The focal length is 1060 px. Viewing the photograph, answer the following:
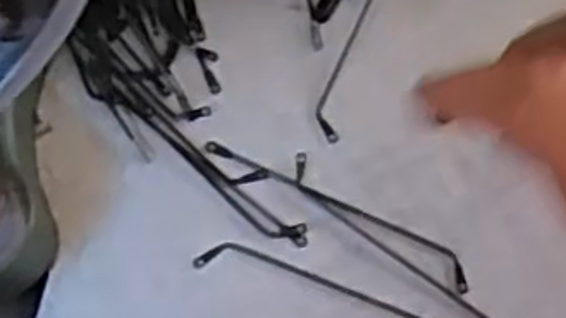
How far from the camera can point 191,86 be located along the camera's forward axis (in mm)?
328

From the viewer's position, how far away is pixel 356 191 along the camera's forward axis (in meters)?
0.312

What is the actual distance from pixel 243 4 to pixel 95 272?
9.8 cm

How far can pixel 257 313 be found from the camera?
0.988ft

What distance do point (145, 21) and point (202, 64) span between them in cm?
2.2

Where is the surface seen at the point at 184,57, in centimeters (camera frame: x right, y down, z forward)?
(-3.1, -3.2, 33.1)

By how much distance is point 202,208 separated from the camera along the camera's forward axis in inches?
12.31

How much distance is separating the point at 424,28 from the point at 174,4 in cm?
8.0

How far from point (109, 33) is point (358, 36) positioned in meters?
0.078

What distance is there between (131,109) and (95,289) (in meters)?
0.057

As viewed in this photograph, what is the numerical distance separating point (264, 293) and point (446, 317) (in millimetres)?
52

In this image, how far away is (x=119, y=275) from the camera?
306 millimetres

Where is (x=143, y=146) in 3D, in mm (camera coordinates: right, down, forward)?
(-42, -4, 321)

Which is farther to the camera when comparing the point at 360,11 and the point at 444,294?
the point at 360,11

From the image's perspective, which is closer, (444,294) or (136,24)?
(444,294)

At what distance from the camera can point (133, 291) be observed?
0.304 meters

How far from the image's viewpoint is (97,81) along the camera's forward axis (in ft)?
1.079

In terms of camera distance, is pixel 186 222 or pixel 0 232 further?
pixel 186 222

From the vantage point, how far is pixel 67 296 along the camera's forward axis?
305 mm

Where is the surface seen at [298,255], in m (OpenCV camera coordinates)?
(0.004, 0.028, 0.306)

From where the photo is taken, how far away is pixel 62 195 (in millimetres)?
318
